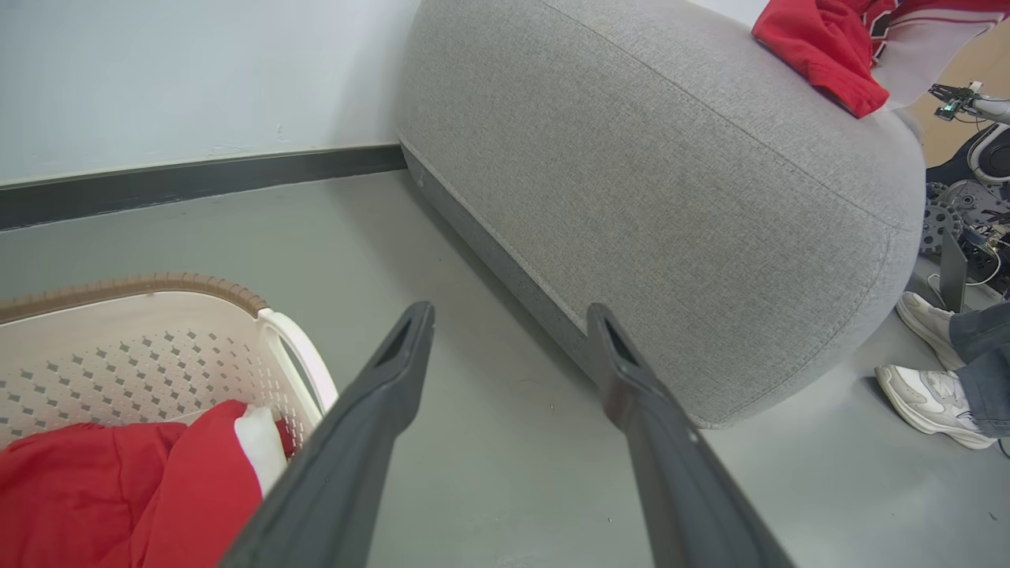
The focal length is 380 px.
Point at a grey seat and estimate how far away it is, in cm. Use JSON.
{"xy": [660, 186], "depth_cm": 28.7}
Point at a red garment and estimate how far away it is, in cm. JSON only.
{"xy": [131, 495], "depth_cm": 23.4}
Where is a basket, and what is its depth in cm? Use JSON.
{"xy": [135, 349], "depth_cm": 24.0}
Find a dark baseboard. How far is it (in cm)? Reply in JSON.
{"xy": [106, 192], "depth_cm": 38.9}
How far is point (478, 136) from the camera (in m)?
0.392
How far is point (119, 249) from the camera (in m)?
0.379
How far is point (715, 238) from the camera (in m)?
0.273
